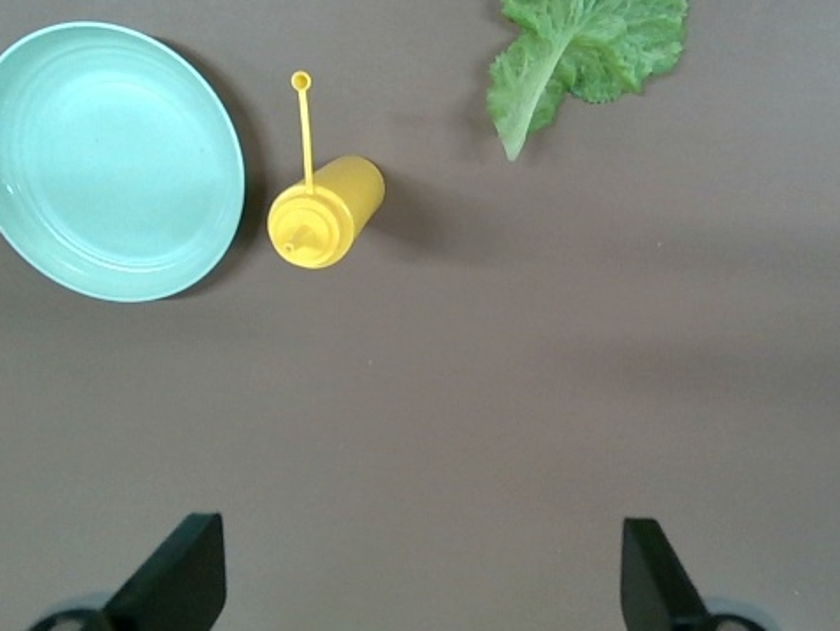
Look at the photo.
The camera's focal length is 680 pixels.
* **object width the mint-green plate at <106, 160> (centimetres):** 20
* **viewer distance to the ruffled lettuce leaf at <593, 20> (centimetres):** 45
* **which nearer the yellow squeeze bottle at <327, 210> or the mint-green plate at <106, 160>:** yellow squeeze bottle
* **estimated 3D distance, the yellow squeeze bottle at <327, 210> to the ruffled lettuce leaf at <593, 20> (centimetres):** 22
